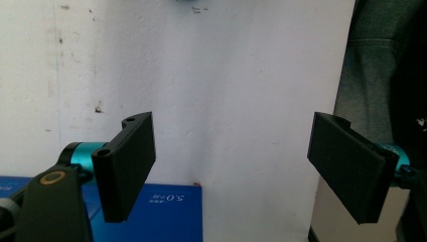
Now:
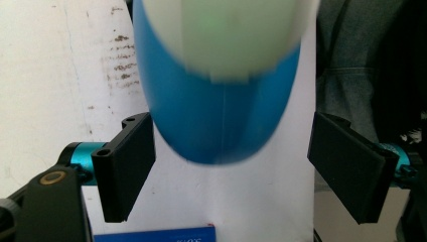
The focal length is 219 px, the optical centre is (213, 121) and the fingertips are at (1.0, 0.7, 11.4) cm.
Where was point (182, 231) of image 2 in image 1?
[162, 186]
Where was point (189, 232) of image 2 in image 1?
[171, 188]
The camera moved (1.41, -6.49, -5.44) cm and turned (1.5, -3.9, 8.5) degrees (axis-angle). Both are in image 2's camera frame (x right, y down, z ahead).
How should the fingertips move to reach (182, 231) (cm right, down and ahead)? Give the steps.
In image 1: (162, 186)
Lens distortion: small
Without the rotation = (162, 186) rotated by (-1.5, 3.9, -8.5) degrees = (188, 197)
Disparity in y = 197 - 231 = -34 px
Pixels from centre = 197 - 121 = 76 px
Depth = (focal length * move down - pixels from centre * move ahead) / disparity = (219 * (-6.49) - 76 * (-5.44)) / (-34) = (-1421.31 - (-413.44)) / (-34) = -1007.87 / (-34) = 29.6 cm
Right of the camera = (x - centre x) * depth / focal length = (182 - 213) * 29.6 / 219 = -4.2 cm
Down from the camera = (y - centre y) * depth / focal length = (231 - 121) * 29.6 / 219 = 14.9 cm
Offset = (right, down, depth) - fingertips = (-4.2, 14.9, 29.6) - (1.0, 0.7, 11.4) = (-5.2, 14.2, 18.2) cm
Is that point where the fingertips would close? no
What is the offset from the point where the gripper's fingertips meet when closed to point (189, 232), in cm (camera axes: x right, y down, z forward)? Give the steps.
In image 1: (171, 188)
Lens distortion: small
Without the rotation = (171, 188) rotated by (-1.5, 3.9, -8.5) degrees = (197, 198)
Disparity in y = 198 - 232 = -34 px
Pixels from centre = 198 - 121 = 77 px
Depth = (focal length * move down - pixels from centre * move ahead) / disparity = (219 * (-6.49) - 77 * (-5.44)) / (-34) = (-1421.31 - (-418.88)) / (-34) = -1002.43 / (-34) = 29.5 cm
Right of the camera = (x - centre x) * depth / focal length = (189 - 213) * 29.5 / 219 = -3.2 cm
Down from the camera = (y - centre y) * depth / focal length = (232 - 121) * 29.5 / 219 = 15.0 cm
Offset = (right, down, depth) - fingertips = (-3.2, 15.0, 29.5) - (1.0, 0.7, 11.4) = (-4.2, 14.3, 18.1) cm
Is that point where the fingertips would close? no
